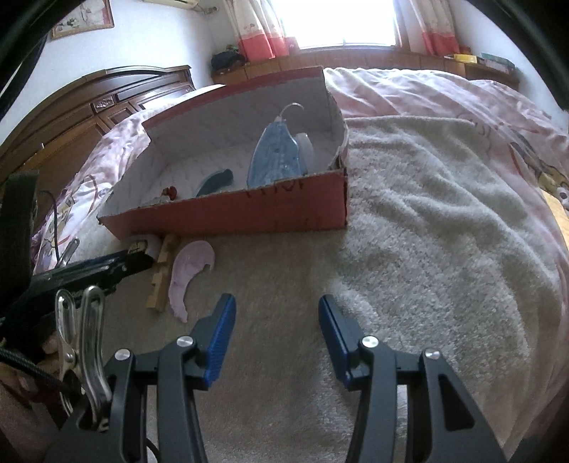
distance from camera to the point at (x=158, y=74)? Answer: About 1132 mm from the camera.
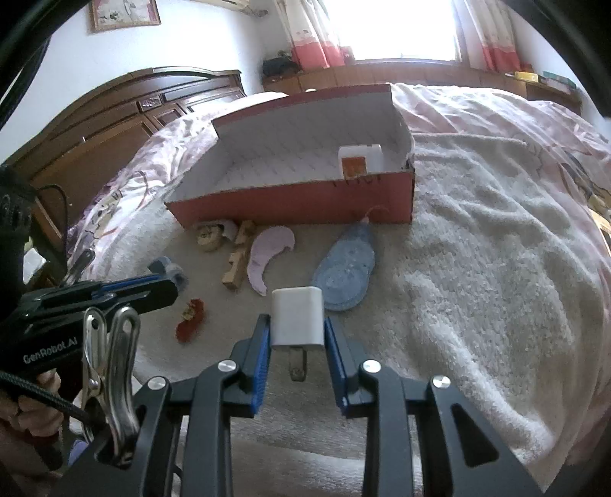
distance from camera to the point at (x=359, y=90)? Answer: About 225 mm from the camera.
